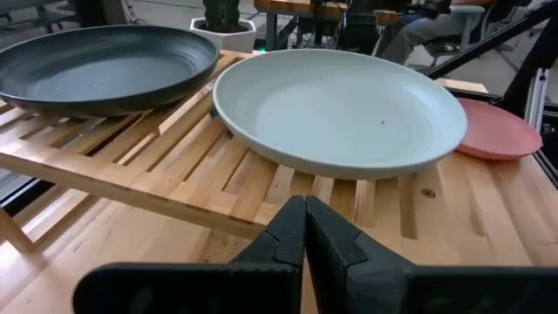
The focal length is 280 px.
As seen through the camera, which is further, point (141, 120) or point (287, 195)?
point (141, 120)

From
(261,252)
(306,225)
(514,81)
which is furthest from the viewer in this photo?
(514,81)

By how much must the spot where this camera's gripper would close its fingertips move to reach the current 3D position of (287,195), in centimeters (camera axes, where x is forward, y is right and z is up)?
(6.8, -0.6, -0.4)

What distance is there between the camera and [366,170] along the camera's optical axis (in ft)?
0.521

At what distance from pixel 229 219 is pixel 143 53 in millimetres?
257

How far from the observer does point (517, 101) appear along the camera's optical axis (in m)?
0.601

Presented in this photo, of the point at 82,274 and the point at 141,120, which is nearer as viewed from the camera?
the point at 141,120

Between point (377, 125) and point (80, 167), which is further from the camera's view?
point (377, 125)

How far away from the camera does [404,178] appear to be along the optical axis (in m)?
0.200

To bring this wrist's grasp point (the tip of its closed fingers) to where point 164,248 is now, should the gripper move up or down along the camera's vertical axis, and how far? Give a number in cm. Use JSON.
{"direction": "down", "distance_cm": 8.5}

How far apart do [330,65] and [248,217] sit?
20.1cm

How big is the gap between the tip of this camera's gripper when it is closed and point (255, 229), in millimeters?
59

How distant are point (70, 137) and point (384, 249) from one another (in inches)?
9.25

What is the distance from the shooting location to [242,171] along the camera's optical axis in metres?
0.191

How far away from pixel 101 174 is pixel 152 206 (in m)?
0.040

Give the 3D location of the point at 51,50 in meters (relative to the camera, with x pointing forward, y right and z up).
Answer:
(0.280, -0.230, 0.110)

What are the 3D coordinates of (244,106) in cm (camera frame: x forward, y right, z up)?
(23.7, -3.1, 4.4)

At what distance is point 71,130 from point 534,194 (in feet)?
1.972

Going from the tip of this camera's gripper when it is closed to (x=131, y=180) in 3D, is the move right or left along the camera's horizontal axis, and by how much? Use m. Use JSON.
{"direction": "left", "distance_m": 0.104}

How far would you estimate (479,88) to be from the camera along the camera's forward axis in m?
0.737

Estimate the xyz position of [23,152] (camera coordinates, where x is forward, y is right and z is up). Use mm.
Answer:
(192, -178, 5)

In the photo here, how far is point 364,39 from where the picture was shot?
60.7 centimetres

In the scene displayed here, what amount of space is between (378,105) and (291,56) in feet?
0.342

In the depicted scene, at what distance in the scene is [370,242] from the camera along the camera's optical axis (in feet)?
0.225

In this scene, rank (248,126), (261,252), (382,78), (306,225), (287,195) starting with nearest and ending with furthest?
(261,252) → (306,225) → (287,195) → (248,126) → (382,78)

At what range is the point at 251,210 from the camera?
6.43 inches

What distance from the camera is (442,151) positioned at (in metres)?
0.176
